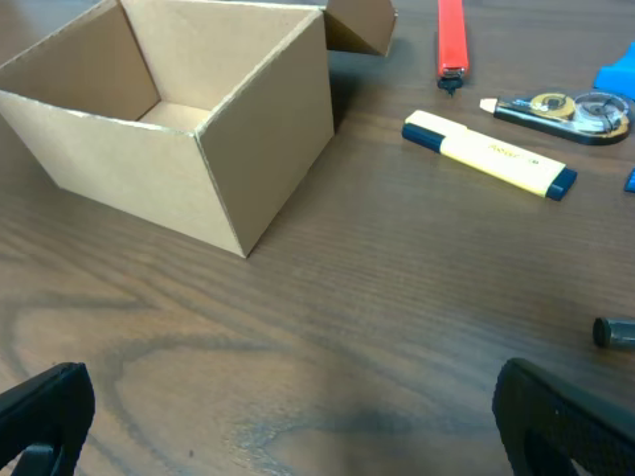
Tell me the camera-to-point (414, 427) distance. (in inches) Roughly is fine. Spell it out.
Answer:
eight inches
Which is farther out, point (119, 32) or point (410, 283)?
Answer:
point (119, 32)
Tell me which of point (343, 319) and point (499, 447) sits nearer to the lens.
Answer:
point (499, 447)
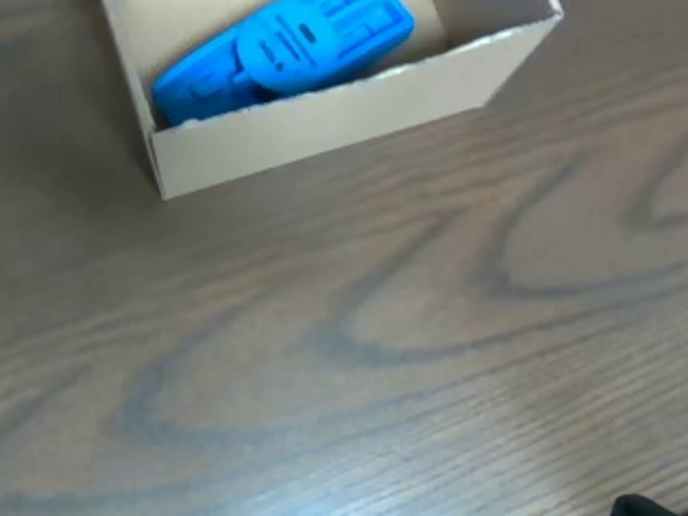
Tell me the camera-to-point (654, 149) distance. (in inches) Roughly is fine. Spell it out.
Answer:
seventeen inches
